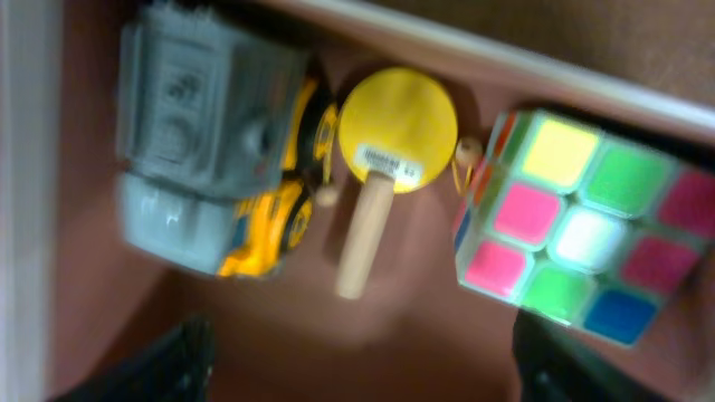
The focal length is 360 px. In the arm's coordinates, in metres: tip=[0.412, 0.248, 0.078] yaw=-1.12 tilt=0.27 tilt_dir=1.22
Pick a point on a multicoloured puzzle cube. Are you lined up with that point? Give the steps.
Multicoloured puzzle cube: at (584, 225)
Spot straight below the gripper: (386, 234)
Gap right in the image ≈ 0.061 m
Gap up in the image ≈ 0.026 m
Image right, in the arm's axes = (cos(yaw), sin(yaw)) = (cos(-1.12), sin(-1.12)) = (0.436, -0.900)
Image up, in the arm's axes = (-sin(yaw), cos(yaw)) = (0.900, 0.436)
Move = gap right × image right + gap up × image up = 0.061 × (0.436, -0.900) + 0.026 × (0.900, 0.436) = (0.050, -0.044) m
Target = tip + move = (0.412, 0.248) + (0.050, -0.044) = (0.462, 0.204) m
Length of the move = √(0.050² + (-0.044)²) = 0.067 m
Lined up (within 0.02 m)? 0.067 ≥ 0.02, so no
